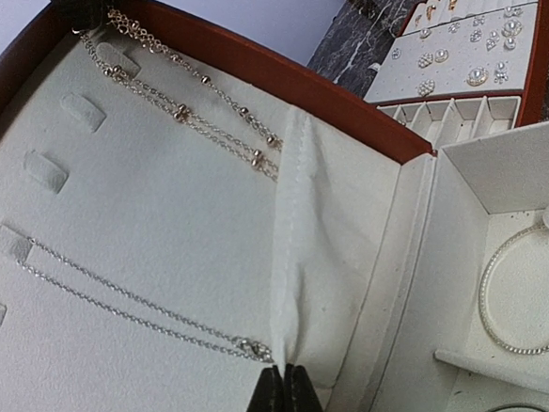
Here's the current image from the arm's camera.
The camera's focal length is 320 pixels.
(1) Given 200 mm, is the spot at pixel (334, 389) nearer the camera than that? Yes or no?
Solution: yes
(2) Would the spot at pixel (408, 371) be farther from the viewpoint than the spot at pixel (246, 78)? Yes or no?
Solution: no
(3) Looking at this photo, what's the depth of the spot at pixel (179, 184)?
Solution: 105 mm
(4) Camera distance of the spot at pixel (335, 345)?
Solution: 104 mm
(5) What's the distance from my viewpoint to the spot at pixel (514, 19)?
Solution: 152 mm
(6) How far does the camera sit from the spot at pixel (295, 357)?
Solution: 99 mm
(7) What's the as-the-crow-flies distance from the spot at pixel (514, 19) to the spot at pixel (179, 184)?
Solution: 235 mm
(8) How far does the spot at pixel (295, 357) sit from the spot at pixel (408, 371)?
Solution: 40 mm
